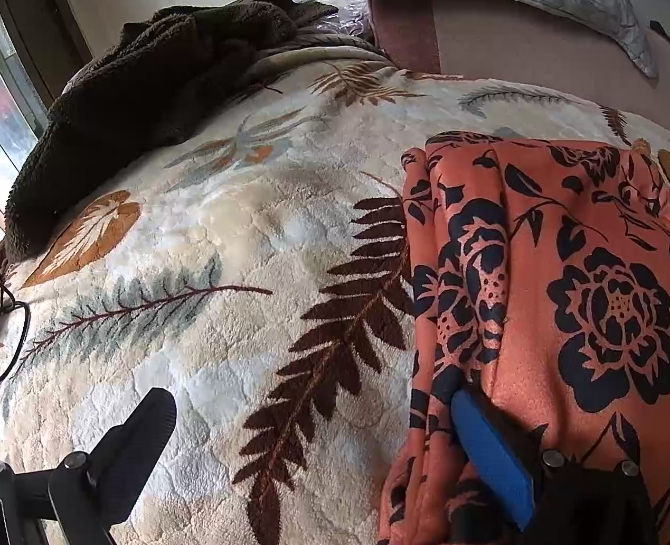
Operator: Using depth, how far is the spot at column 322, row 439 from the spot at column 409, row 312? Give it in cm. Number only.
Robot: 7.6
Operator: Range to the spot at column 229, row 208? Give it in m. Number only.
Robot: 0.206
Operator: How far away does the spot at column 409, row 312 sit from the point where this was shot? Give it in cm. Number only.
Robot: 16.1
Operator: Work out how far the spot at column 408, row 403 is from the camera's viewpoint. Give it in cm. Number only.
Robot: 13.0
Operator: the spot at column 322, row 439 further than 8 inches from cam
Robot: No.
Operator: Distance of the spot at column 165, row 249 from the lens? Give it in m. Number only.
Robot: 0.212
